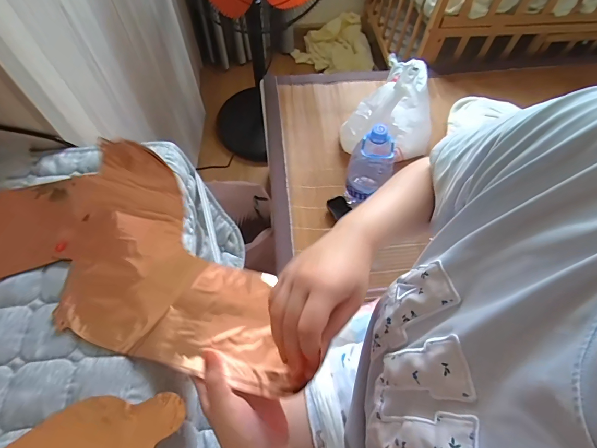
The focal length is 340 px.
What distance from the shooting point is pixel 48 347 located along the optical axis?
37.9 cm

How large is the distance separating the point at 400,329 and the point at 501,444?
0.410 feet

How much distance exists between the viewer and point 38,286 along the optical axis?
41.2 cm

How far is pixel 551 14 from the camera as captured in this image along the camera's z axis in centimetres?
114.7

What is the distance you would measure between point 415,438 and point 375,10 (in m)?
1.832

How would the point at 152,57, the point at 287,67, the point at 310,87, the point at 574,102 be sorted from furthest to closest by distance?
1. the point at 287,67
2. the point at 310,87
3. the point at 152,57
4. the point at 574,102

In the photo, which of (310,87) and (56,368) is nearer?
(56,368)

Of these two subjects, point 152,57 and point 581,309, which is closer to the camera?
point 581,309

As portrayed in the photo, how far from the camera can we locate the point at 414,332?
12.51 inches

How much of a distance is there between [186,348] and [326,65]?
1645 mm

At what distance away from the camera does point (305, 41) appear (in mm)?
1759

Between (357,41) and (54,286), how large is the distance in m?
1.732

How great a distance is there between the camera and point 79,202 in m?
0.463

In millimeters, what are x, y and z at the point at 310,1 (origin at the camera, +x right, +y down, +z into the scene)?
(36, -652, 1003)

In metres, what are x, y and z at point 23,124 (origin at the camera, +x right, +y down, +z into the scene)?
(-0.384, -0.140, 0.477)

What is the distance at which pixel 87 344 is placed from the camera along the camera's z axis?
381 mm

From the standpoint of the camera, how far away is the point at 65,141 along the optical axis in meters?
0.517

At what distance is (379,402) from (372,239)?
16.2 centimetres

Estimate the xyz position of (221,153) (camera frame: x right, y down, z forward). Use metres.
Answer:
(-0.318, -0.293, 1.413)

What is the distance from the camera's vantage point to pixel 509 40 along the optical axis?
120.6 centimetres

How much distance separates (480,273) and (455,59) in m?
1.278

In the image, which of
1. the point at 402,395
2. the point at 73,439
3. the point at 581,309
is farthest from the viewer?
the point at 73,439
